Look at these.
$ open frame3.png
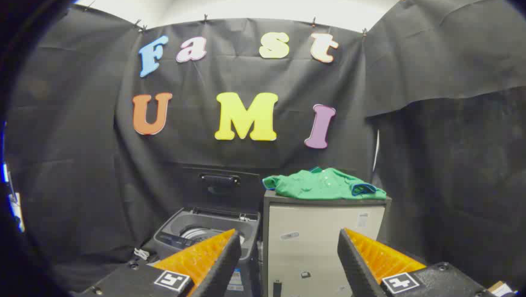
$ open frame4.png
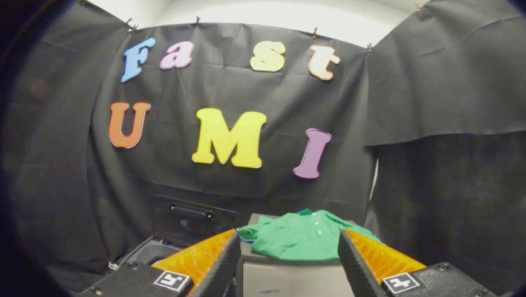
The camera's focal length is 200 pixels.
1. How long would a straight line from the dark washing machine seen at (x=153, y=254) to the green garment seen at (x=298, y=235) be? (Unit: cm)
60.1 cm
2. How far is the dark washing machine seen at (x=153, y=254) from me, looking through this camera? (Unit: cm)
57.0 cm
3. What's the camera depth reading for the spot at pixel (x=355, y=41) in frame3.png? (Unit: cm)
104.5 cm
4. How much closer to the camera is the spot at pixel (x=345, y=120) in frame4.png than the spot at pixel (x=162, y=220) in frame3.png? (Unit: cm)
17.7 cm
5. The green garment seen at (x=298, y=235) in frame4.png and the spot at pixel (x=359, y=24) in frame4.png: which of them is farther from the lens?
the spot at pixel (x=359, y=24) in frame4.png
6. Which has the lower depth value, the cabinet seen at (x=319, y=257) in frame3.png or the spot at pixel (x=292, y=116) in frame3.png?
the cabinet seen at (x=319, y=257) in frame3.png
